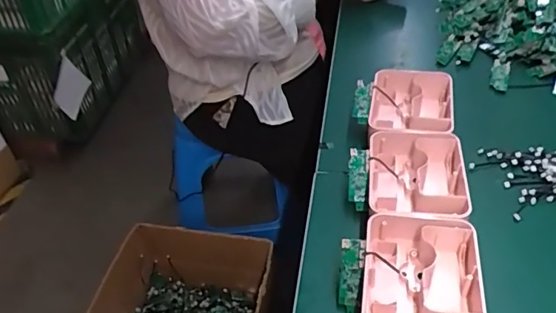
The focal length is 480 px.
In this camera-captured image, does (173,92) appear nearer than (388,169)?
No

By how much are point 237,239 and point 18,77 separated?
906 millimetres

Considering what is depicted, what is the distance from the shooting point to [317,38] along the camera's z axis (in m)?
1.028

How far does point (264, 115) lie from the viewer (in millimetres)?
942

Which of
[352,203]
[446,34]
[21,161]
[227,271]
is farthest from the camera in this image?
[21,161]

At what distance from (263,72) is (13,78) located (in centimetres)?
94.3

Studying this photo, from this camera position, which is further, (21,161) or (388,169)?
(21,161)

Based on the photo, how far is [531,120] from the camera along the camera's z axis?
2.197ft

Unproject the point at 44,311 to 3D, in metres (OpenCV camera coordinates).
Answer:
(-0.587, 0.391, 1.203)

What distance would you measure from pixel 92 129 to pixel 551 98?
132.3 cm

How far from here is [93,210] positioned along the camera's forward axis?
1750 mm

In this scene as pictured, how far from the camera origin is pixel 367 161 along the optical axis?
1.774 ft

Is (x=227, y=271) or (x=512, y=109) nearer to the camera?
(x=512, y=109)

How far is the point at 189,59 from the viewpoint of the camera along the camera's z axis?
2.814ft

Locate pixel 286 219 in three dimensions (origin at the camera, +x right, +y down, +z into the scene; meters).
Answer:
(0.023, 0.162, 1.243)

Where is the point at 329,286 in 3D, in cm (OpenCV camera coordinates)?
(4.8, 12.3, 45.7)

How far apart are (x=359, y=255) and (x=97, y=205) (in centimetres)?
149.2

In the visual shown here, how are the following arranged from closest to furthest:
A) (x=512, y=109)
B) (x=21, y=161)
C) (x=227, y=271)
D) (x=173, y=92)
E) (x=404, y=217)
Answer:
(x=404, y=217)
(x=512, y=109)
(x=173, y=92)
(x=227, y=271)
(x=21, y=161)

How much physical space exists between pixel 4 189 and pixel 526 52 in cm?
149.1

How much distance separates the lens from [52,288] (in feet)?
4.184

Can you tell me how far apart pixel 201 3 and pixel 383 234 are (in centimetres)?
47.9

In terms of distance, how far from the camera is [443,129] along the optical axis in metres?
0.568

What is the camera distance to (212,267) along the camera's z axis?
111.6cm
